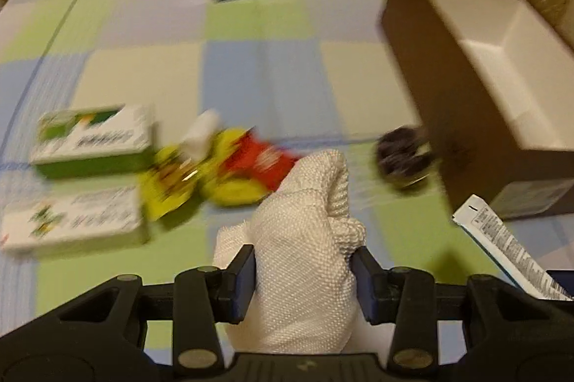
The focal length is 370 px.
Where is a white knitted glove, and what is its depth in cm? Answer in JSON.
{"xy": [303, 233], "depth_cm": 12.9}
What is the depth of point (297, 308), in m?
0.122
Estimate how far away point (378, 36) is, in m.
0.513
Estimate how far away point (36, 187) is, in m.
0.275
